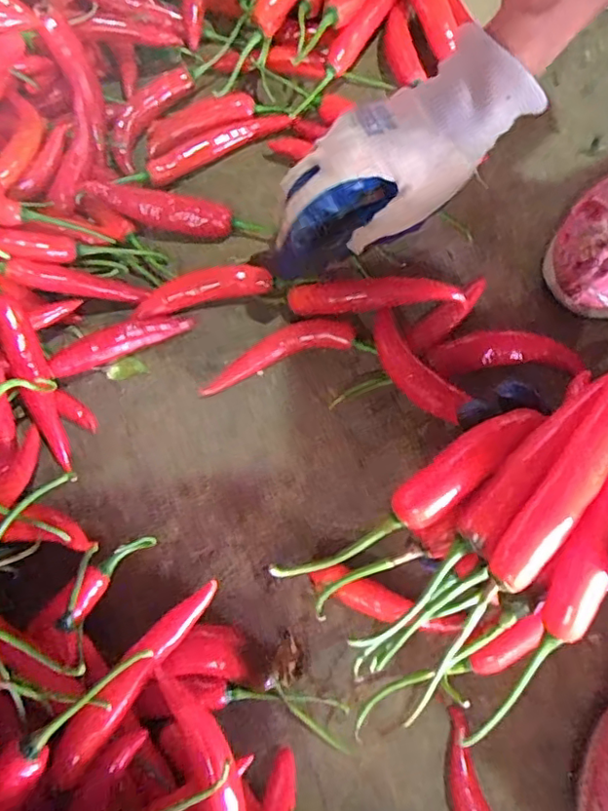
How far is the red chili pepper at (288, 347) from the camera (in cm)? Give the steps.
Edge pixels: (199, 392), (359, 341)
True span ≈ 11.4 cm
Span in the image = √((359 - 199)² + (392 - 341)²) = 168 px
Focal length ≈ 580 px
Depth = focal length × true span / span in the image = 580 × 11.4 / 168 = 39.4 cm
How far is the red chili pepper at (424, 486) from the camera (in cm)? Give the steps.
Edge pixels: (281, 579), (529, 409)
True span ≈ 13.3 cm
Span in the image = √((529 - 281)² + (579 - 409)²) = 301 px
Depth = focal length × true span / span in the image = 580 × 13.3 / 301 = 25.6 cm
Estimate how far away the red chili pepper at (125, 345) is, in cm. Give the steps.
Edge pixels: (52, 374), (189, 318)
True span ≈ 10.3 cm
Span in the image = √((189 - 52)² + (374 - 318)²) = 148 px
Depth = focal length × true span / span in the image = 580 × 10.3 / 148 = 40.4 cm
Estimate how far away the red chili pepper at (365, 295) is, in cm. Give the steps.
Edge pixels: (287, 301), (457, 287)
True span ≈ 11.4 cm
Span in the image = √((457 - 287)² + (301 - 287)²) = 171 px
Depth = focal length × true span / span in the image = 580 × 11.4 / 171 = 38.7 cm
